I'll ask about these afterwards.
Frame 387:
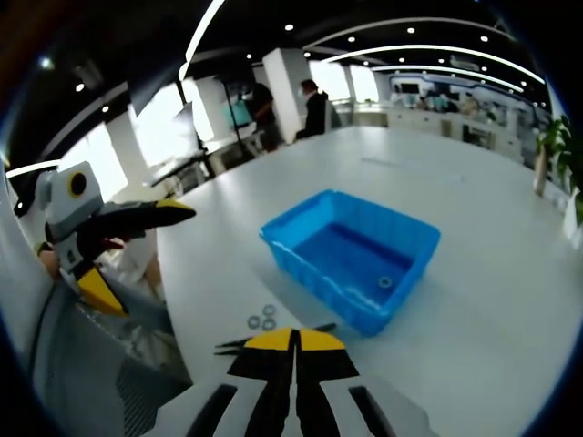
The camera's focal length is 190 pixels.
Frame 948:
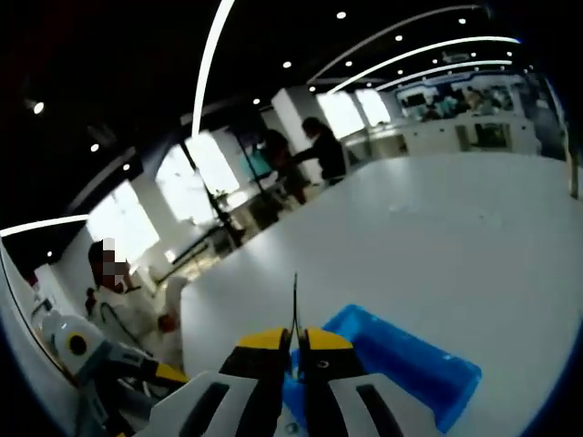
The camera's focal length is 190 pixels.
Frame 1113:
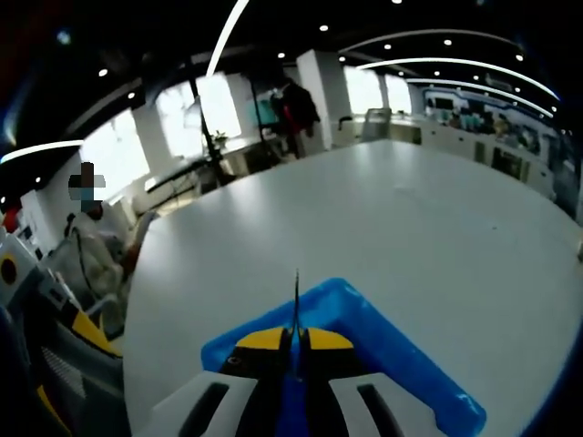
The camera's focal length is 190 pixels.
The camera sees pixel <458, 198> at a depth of 0.31 m.
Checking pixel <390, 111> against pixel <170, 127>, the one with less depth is pixel <390, 111>.
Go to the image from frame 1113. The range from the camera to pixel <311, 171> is 0.58 m.
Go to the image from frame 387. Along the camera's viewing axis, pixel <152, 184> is 0.59 m out.
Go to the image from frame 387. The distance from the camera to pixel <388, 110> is 2.01 m.
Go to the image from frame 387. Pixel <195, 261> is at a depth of 0.30 m.
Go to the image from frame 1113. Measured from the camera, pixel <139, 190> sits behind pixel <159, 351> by 2.75 m.
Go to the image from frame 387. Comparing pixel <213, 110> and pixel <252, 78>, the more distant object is pixel <213, 110>.
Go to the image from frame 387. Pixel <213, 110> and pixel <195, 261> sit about 4.09 m from each other.
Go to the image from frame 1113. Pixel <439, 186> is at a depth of 0.37 m.
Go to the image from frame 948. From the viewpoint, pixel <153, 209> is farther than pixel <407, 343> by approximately 3.01 m.
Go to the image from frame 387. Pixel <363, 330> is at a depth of 0.15 m.
